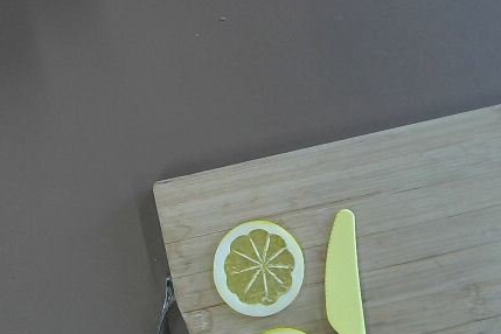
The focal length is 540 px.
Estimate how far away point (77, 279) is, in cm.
36.5
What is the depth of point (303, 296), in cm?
35.1
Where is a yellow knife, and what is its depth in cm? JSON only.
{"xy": [346, 301], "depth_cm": 34.6}
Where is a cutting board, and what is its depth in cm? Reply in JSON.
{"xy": [465, 183], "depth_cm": 36.2}
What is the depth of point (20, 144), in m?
0.380
